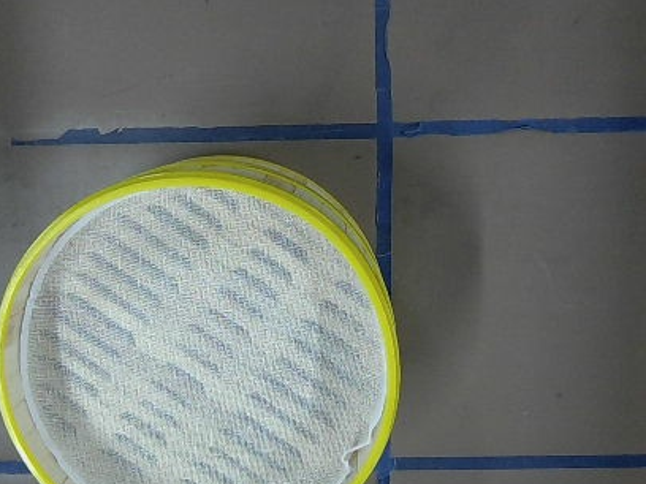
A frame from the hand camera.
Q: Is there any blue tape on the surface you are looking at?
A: Yes, there is.
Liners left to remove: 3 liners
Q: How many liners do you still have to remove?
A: 3 liners
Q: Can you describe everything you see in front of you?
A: I see a round object with a bright yellow rim, covered inside by a whitish textured sheet with darker slanted patches. It sits on a grey-brown surface marked with strips of blue tape. The tape strips cross one another and divide the surface into sections.
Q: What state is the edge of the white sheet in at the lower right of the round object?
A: It is wrinkled and uneven there.
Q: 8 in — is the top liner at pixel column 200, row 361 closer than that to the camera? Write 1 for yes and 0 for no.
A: 0
